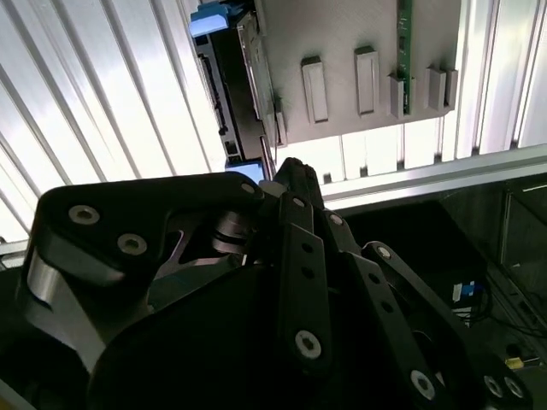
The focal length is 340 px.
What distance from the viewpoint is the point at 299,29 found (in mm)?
280

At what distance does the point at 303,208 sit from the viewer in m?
0.12

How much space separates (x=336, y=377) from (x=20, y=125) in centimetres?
38.9

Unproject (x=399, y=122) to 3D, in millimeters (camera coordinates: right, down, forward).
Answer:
(123, -78, 328)

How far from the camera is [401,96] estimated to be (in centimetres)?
29.1

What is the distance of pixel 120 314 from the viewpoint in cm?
7.0

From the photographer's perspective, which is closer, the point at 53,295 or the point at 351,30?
the point at 53,295

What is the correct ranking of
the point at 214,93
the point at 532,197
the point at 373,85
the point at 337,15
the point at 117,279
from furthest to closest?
the point at 532,197, the point at 373,85, the point at 337,15, the point at 214,93, the point at 117,279

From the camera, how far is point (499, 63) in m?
0.31

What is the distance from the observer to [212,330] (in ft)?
0.22

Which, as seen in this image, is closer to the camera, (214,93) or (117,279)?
(117,279)

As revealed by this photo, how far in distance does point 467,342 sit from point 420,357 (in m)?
0.03

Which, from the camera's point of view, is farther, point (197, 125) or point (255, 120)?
point (197, 125)

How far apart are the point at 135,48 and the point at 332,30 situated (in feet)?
0.56

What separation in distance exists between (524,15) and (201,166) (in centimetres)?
32.3

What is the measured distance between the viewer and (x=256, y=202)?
111 mm

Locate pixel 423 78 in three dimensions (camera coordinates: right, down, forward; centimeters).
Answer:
(13.5, -11.2, 30.2)

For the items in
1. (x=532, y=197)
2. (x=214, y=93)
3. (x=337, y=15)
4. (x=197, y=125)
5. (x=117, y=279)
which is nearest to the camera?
(x=117, y=279)

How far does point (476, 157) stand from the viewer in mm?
358

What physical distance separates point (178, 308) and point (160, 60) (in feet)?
0.95

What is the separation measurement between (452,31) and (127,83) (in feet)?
0.96

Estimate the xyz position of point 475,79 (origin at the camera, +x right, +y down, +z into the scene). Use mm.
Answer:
(190, -116, 313)

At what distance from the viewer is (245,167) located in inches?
7.30
